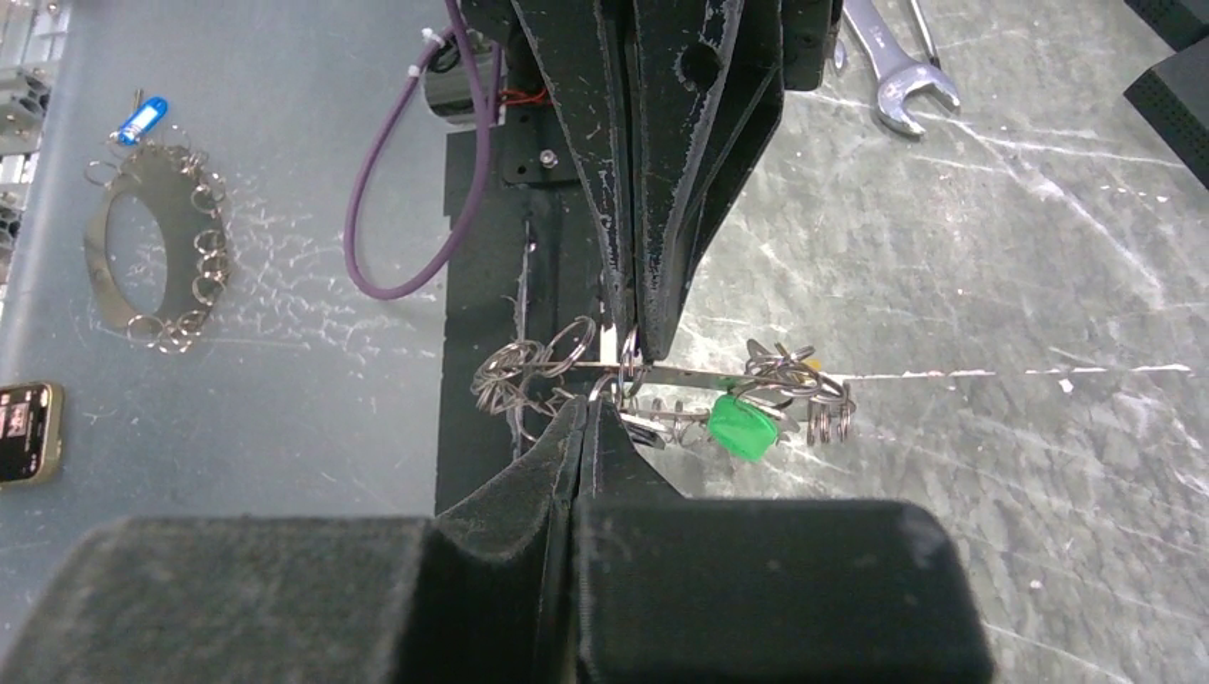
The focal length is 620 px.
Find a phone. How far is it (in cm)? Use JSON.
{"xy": [32, 402], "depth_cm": 45.6}
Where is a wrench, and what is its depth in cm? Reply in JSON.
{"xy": [904, 74], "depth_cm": 39.5}
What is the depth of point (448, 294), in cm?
42.2
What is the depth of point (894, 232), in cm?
38.3
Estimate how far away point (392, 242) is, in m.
0.440
